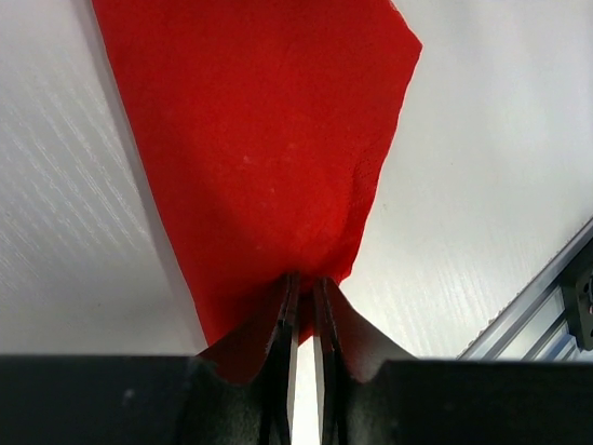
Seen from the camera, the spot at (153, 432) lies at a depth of 1.2 in.
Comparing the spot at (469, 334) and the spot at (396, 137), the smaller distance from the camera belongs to the spot at (396, 137).
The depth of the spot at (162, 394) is 1.3 in.
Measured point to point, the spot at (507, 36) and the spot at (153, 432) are 8.7 in apart.
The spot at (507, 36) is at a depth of 7.6 in.
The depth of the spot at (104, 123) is 4.7 in.
